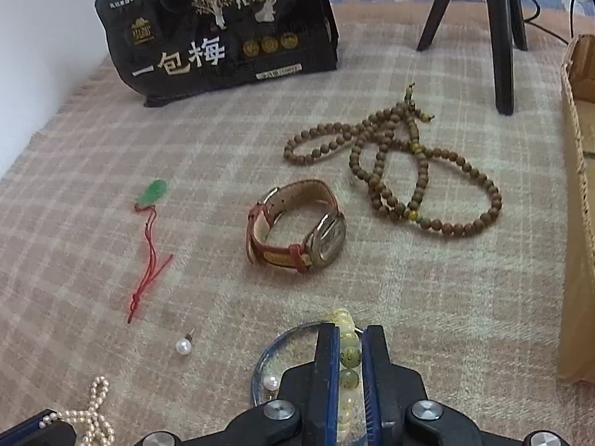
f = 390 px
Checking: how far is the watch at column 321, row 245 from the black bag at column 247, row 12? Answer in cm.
Around 25.5 centimetres.
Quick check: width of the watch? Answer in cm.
Around 5.8 centimetres.
